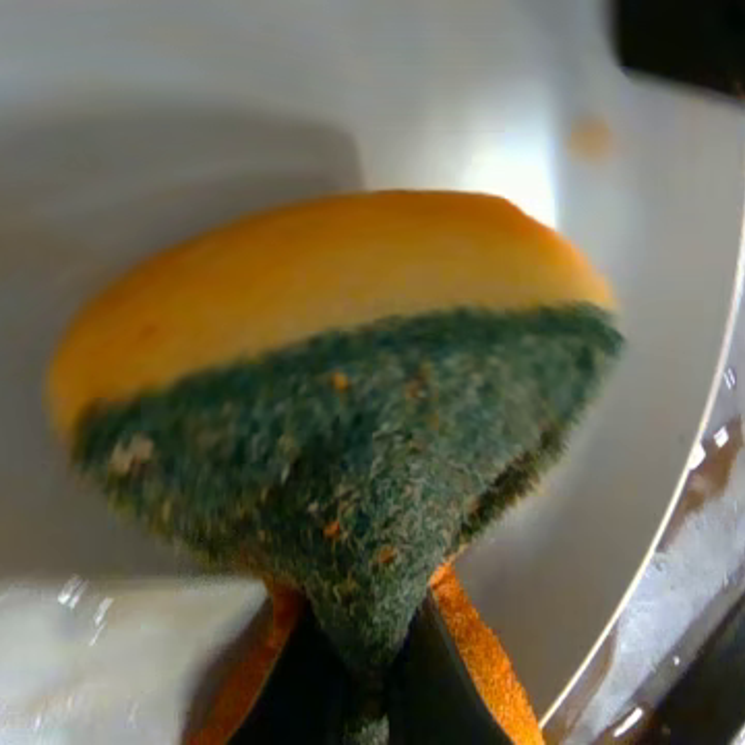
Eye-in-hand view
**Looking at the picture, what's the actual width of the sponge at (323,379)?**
0.052 metres.

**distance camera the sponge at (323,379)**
0.067 metres.

